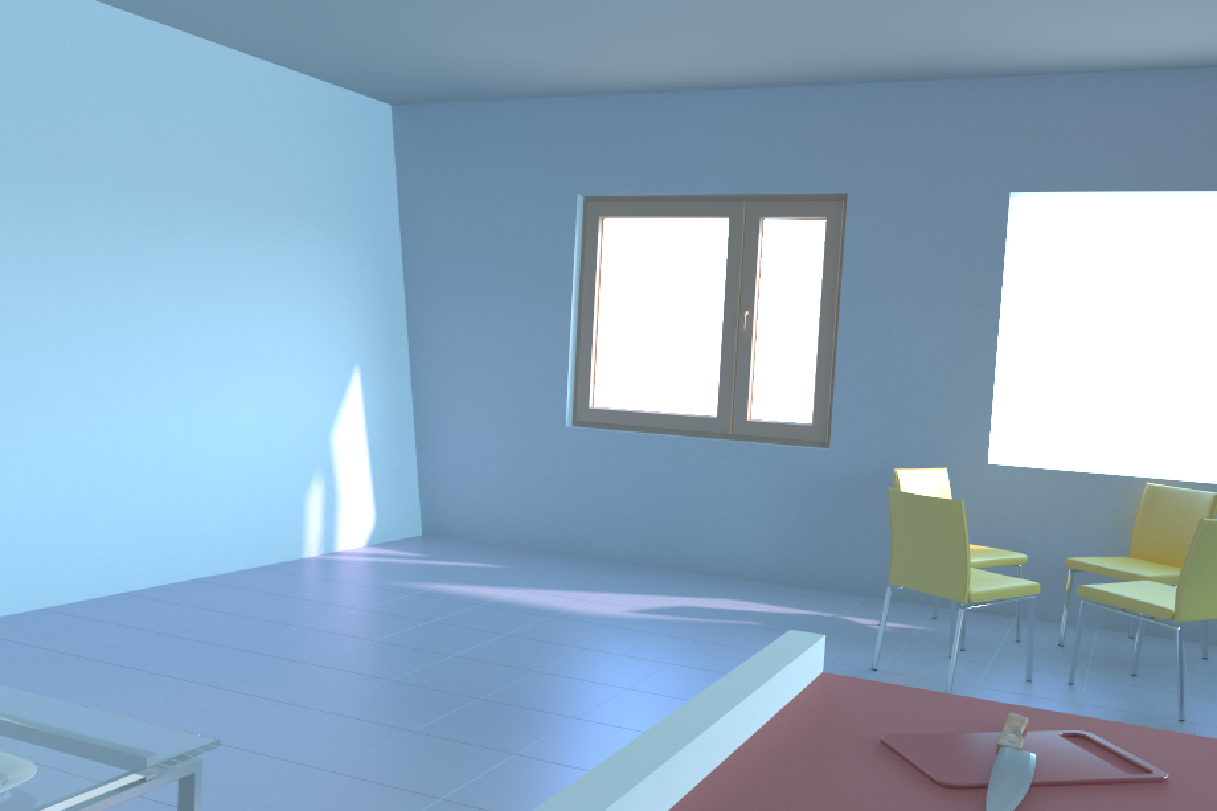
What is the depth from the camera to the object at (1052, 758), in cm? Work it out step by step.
Edge pixels: (882, 738), (1168, 776)
Actual size across the view ≈ 31.2 cm
Size in pixels = √((1168 − 882)² + (776 − 738)²) = 289 px
Focal length ≈ 1170 px
Distance = focal length × actual size / size in pixels = 1170 × 31.2 / 289 = 126.3 cm
